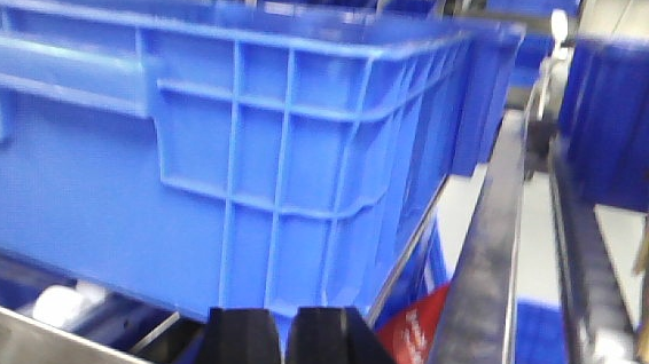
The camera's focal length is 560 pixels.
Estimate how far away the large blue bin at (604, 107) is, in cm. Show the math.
Real span ≈ 17.8 cm
Endpoints: (604, 39), (604, 203)
Span in pixels = 203 − 39 = 164 px
Distance from the camera = focal length × real span ÷ span in pixels = 560 × 17.8 ÷ 164 = 60.8 cm
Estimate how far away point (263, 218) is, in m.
0.278
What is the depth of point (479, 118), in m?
0.638
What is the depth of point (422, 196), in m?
0.532
